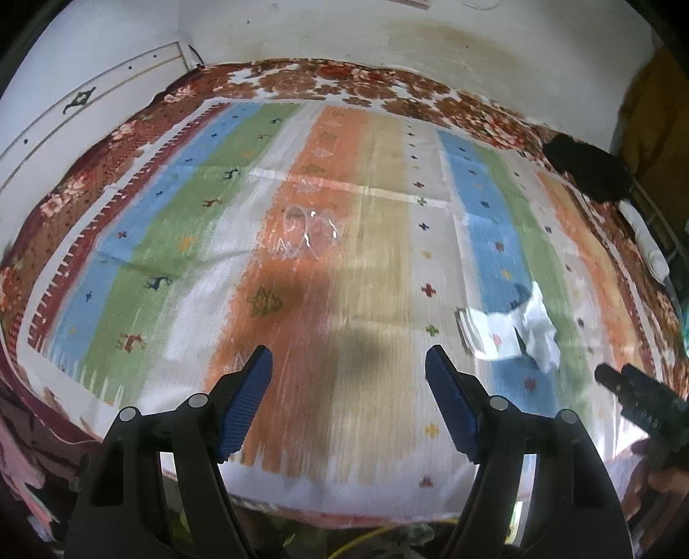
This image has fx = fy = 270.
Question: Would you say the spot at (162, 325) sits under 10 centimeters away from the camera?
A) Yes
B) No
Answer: B

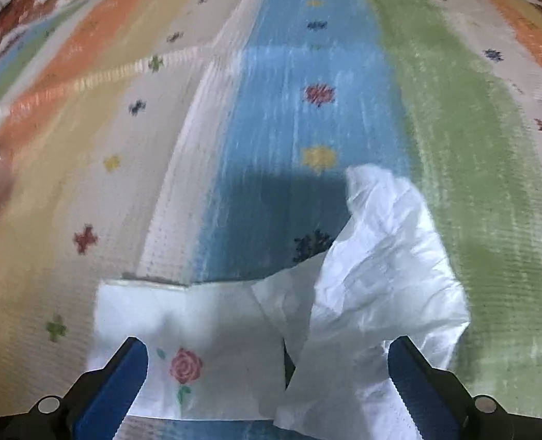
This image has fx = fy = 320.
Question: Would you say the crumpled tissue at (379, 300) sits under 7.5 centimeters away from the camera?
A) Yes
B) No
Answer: B

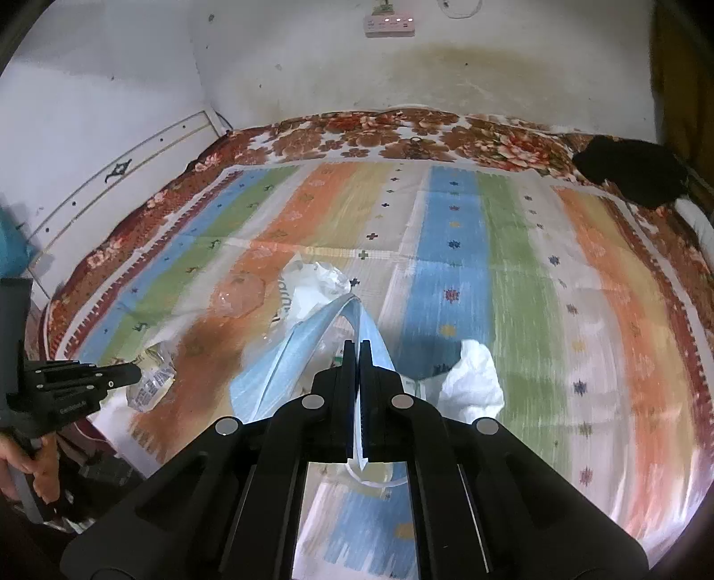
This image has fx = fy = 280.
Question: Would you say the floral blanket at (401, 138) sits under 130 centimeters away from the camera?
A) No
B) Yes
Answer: B

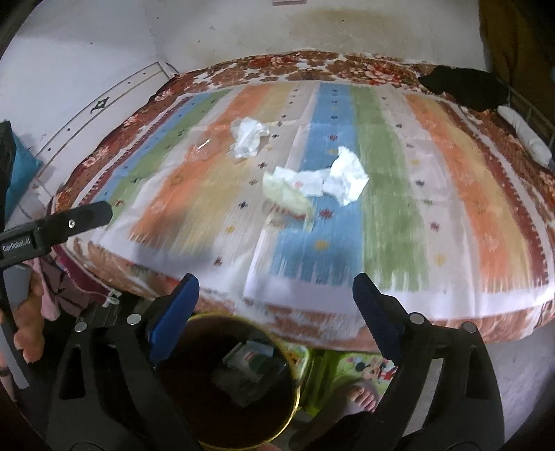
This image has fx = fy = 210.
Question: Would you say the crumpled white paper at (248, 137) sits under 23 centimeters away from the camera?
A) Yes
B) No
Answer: B

